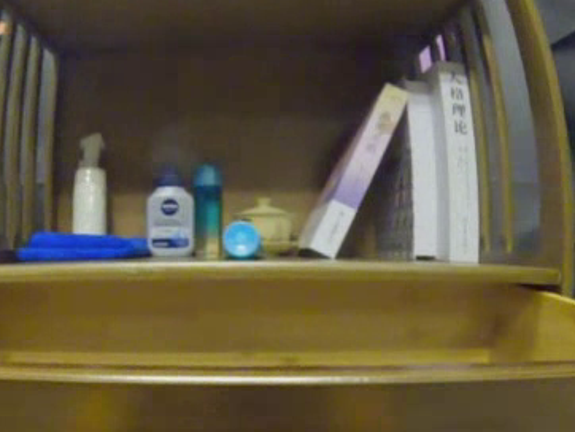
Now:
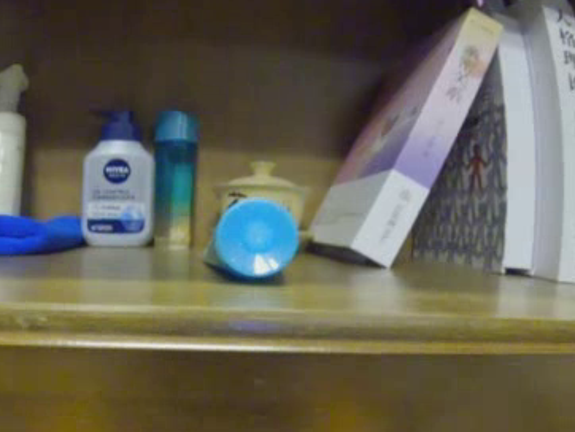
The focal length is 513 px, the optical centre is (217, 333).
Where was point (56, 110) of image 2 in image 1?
[125, 162]
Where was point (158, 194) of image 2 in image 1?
[197, 222]
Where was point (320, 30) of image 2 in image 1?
[302, 97]
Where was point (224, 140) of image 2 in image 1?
[240, 181]
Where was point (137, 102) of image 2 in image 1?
[179, 154]
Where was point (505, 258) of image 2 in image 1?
[415, 249]
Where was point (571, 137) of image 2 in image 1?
[455, 166]
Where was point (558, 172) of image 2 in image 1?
[446, 189]
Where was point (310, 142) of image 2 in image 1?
[298, 180]
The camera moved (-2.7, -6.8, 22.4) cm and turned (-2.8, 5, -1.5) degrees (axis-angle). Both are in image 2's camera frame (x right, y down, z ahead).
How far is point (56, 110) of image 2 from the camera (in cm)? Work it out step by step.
Same point in image 1: (125, 162)
Lens distortion: too large to triangulate
Depth by eye ≈ 43.6 cm
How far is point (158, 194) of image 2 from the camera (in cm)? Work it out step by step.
Same point in image 1: (197, 222)
Lens distortion: too large to triangulate
Depth by eye ≈ 43.0 cm
